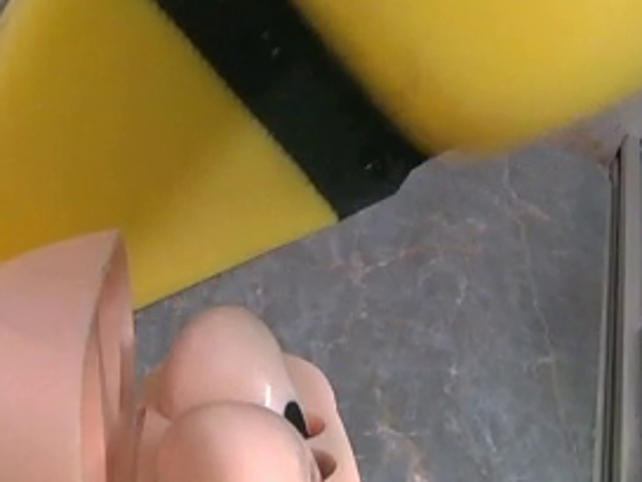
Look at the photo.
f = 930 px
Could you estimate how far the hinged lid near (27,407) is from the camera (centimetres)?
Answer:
Around 6 centimetres.
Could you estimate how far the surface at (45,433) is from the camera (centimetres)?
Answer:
Around 6 centimetres.
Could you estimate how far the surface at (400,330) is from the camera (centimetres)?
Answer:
Around 48 centimetres.
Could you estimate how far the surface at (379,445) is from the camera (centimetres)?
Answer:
Around 42 centimetres.
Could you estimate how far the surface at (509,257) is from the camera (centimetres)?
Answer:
Around 55 centimetres.
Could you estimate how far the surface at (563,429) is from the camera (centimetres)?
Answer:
Around 45 centimetres.
